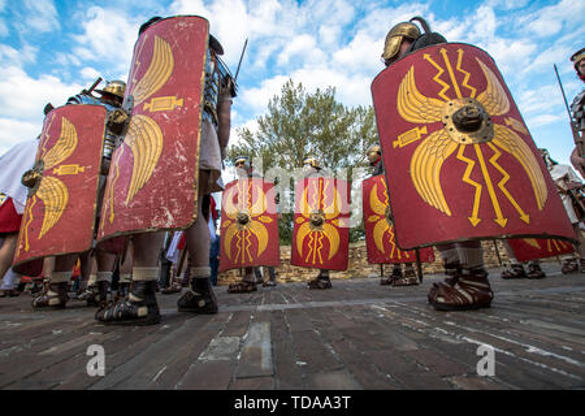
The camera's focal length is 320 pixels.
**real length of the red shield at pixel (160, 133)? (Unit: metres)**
0.86 m

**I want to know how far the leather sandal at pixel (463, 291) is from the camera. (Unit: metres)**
1.27 m

